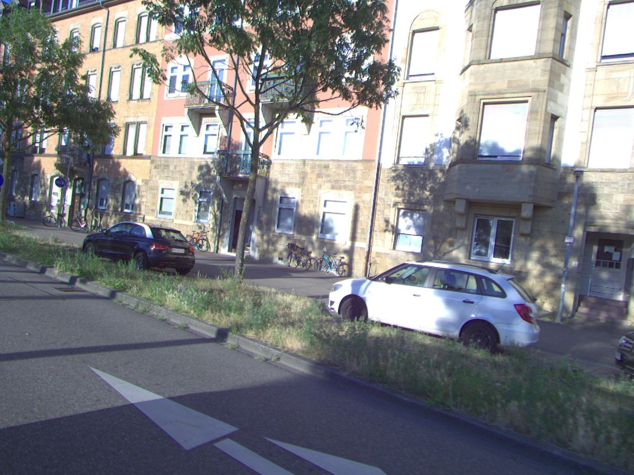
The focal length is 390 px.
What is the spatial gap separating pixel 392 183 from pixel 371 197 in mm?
1145

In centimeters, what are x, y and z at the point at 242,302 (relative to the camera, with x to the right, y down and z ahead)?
(-154, 131, 826)

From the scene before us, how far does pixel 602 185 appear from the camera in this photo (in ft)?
42.0

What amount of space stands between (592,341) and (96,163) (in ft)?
96.7

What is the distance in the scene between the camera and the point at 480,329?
21.5ft

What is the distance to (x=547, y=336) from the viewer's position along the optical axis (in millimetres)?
9503

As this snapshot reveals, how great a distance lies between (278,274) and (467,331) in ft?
33.2

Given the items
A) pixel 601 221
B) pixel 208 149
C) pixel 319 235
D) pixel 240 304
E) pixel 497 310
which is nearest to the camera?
pixel 497 310

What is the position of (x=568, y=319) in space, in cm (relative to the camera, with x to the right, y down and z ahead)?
(786, 246, 1172)

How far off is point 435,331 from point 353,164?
11727 mm

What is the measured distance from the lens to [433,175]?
15724mm

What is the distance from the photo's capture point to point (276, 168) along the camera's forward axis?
780 inches

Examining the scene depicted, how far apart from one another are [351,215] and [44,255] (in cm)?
1118

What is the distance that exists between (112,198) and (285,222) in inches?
545

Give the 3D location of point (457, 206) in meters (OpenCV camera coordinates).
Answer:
(5.26, -1.10, 14.32)

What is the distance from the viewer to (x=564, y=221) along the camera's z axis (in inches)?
523

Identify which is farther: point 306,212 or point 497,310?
point 306,212

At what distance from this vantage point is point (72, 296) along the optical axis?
7.50 metres

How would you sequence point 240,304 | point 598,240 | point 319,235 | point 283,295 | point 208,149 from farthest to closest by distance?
point 208,149 → point 319,235 → point 598,240 → point 283,295 → point 240,304

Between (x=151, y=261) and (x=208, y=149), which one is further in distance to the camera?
(x=208, y=149)

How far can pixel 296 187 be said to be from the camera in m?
19.2

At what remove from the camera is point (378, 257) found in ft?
54.9

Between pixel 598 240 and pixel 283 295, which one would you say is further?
pixel 598 240
